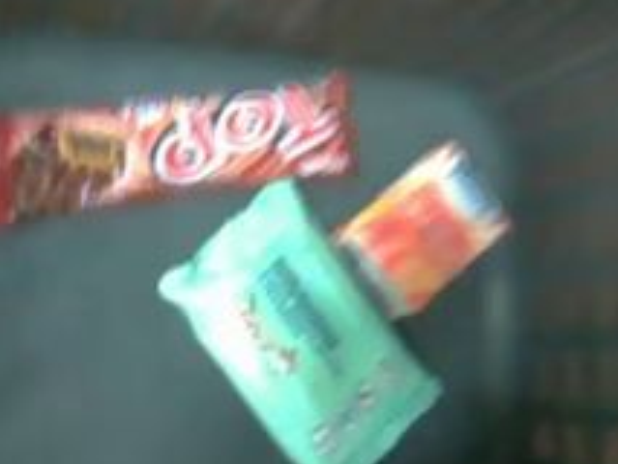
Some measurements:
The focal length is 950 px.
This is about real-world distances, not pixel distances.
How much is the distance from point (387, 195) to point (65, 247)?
Around 6.1 inches, point to point.
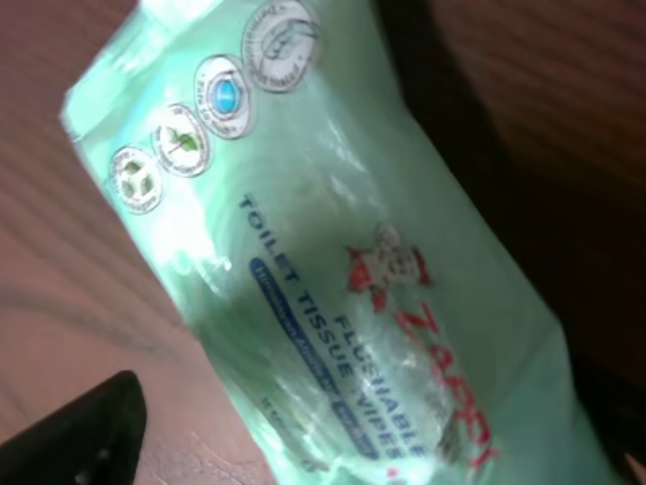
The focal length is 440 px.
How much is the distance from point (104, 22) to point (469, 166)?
Around 3.7 inches, point to point.
